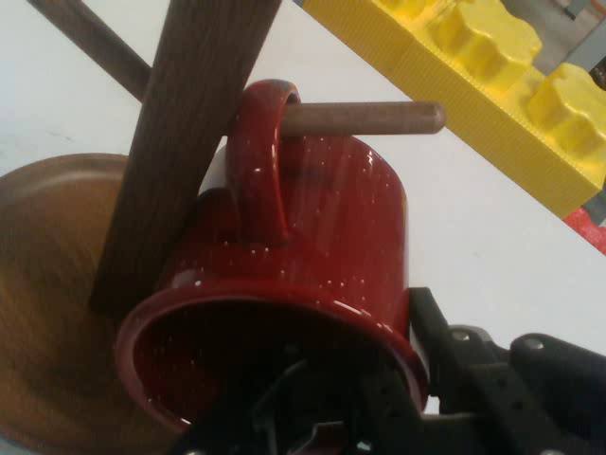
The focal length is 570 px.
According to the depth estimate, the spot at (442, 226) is 39.6 centimetres from the camera.
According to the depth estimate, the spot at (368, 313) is 13.6 centimetres from the camera.
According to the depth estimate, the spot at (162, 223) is 19.3 centimetres from the camera.
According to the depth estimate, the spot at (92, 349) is 23.9 centimetres from the camera.
